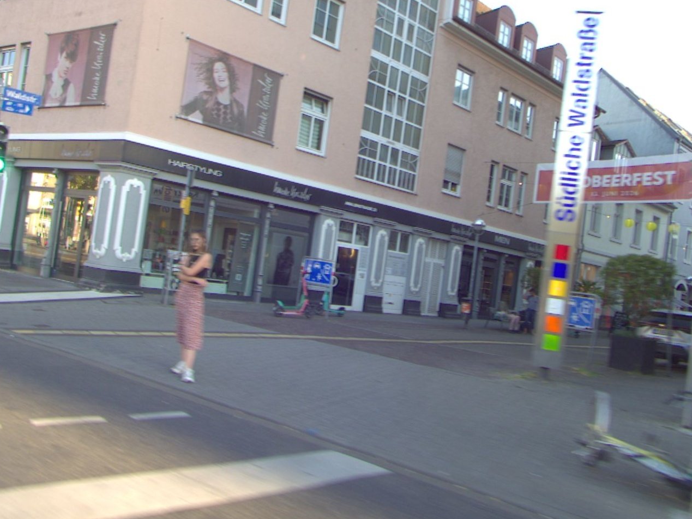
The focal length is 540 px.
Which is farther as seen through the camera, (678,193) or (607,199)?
(607,199)

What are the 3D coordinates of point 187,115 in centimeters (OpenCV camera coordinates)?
(-429, -377, 1446)

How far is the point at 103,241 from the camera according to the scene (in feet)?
44.2

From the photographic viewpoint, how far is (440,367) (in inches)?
370

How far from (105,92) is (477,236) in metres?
12.3

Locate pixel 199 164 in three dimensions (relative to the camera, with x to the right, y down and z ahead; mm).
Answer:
(-4026, -2514, 14679)

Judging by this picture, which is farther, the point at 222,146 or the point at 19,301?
the point at 222,146

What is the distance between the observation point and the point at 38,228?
671 inches

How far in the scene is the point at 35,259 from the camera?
16.7 m

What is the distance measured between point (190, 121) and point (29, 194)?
6.17 metres

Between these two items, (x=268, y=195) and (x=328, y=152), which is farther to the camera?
(x=328, y=152)

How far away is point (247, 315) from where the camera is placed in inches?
512

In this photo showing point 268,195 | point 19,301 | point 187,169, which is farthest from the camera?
point 268,195

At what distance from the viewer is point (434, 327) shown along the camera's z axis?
57.1 feet

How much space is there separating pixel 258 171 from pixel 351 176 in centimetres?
369

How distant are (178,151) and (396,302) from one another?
9.77 m

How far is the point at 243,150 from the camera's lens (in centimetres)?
1565

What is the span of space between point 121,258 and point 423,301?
11891 mm

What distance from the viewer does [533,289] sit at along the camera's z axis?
20488 millimetres

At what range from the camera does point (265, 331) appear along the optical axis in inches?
425

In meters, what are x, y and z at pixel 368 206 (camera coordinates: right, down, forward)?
(0.77, -1.75, 18.70)

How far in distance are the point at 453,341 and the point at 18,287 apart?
1069cm

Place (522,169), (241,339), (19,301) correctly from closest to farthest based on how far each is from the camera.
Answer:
1. (241,339)
2. (19,301)
3. (522,169)
